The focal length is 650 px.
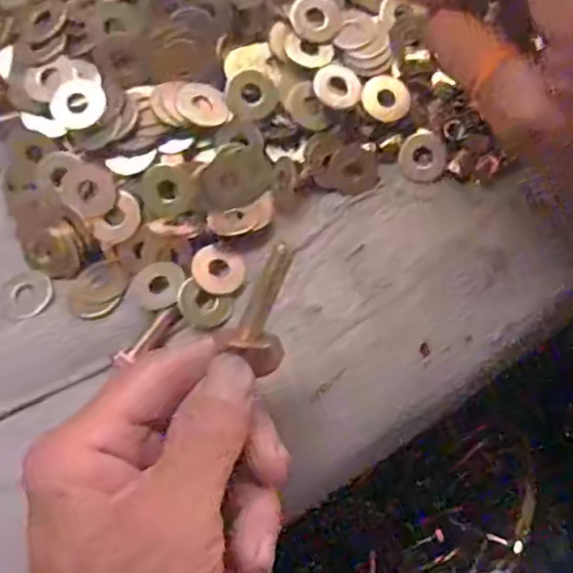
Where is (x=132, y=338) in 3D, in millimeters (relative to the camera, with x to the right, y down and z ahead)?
(-58, 20, 266)

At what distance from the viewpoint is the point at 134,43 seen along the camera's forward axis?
0.265 meters

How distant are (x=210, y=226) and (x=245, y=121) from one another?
4.6cm

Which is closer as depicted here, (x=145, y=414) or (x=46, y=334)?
(x=145, y=414)

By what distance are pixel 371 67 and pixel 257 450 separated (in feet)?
0.554

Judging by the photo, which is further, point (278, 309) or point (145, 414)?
point (278, 309)

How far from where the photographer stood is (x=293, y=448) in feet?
0.817

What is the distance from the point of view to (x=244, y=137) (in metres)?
0.276

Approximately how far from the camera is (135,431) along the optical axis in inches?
7.84

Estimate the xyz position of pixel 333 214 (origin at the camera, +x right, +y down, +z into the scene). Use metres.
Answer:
(0.021, -0.030, 0.275)

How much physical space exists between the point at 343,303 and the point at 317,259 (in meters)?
0.023

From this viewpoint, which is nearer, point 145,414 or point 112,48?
point 145,414

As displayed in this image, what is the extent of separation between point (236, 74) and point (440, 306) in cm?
12.8

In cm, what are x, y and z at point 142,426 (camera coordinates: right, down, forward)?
(-4.1, 4.2, 20.0)

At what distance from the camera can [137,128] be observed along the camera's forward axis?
26.7 cm

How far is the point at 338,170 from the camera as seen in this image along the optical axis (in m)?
0.279

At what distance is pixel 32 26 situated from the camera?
0.917 ft

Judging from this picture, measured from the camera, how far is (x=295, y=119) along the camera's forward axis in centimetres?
27.7

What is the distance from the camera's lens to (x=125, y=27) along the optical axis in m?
0.265

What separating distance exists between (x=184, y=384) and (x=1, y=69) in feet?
0.516

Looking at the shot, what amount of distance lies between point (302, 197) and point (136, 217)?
0.220ft
